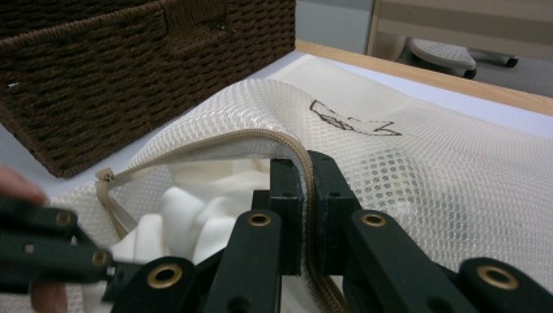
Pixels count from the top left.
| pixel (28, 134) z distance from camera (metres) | 0.226 |
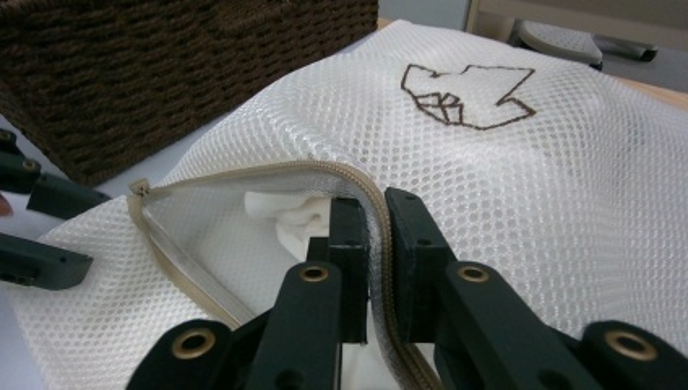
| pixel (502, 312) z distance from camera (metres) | 0.057 |
